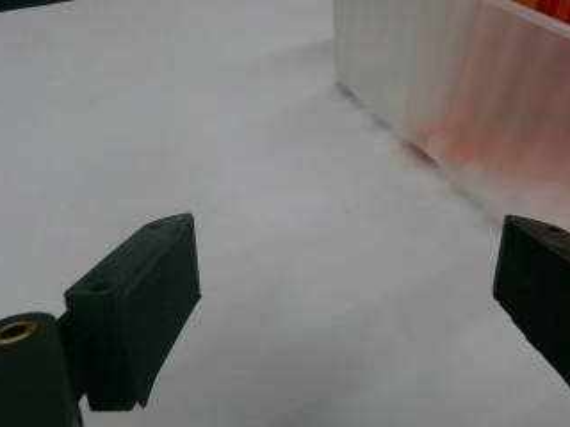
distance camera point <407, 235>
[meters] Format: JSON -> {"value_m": 0.182}
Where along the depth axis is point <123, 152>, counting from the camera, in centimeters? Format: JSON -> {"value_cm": 22.8}
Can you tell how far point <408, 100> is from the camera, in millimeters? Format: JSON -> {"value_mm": 205}
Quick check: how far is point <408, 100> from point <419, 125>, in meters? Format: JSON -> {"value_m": 0.015}
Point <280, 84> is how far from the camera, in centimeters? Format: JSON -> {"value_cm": 27.1}
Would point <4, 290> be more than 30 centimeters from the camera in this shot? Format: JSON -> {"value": false}
